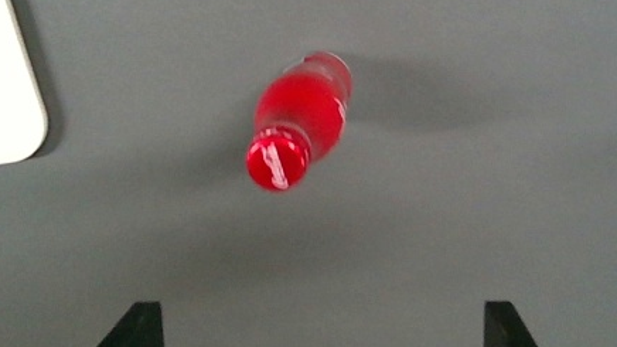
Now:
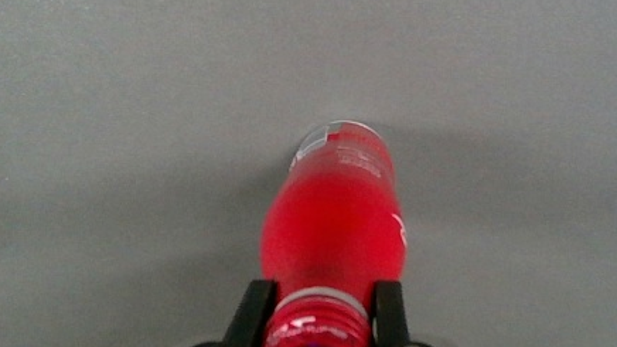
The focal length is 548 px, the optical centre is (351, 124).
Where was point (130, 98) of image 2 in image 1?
[166, 33]
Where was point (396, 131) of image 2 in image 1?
[355, 57]
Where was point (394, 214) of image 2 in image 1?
[336, 99]
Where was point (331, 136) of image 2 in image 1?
[306, 59]
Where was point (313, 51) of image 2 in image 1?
[296, 0]
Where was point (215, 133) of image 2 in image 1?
[227, 59]
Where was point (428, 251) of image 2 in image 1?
[378, 144]
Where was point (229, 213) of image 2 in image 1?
[237, 116]
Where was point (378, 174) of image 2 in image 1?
[331, 79]
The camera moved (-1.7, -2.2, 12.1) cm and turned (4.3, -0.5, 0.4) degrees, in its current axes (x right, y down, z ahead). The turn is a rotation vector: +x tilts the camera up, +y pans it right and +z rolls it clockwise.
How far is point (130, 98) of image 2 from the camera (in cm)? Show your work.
Match in image 1: (166, 33)
Lens distortion: small
With the camera's turn undone = (166, 33) rotated by (-4.3, 0.5, -0.4) degrees = (173, 76)
Disparity in x = 173 - 130 = 43 px
Pixels from centre = 173 - 351 = -178 px
Depth = (focal length × move right - pixels from centre × move ahead) / disparity = (548 × (-1.7) - (-178) × 12.1) / 43 = (-931.6 - (-2153.8)) / 43 = 1222.2 / 43 = 28.4 cm
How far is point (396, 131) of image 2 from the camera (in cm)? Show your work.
Match in image 1: (355, 57)
Lens distortion: small
With the camera's turn undone = (355, 57) rotated by (-4.3, 0.5, -0.4) degrees = (359, 98)
Disparity in x = 359 - 396 = -37 px
Pixels from centre = 359 - 351 = 8 px
Depth = (focal length × move right - pixels from centre × move ahead) / disparity = (548 × (-1.7) - 8 × 12.1) / (-37) = (-931.6 - 96.8) / (-37) = -1028.4 / (-37) = 27.8 cm
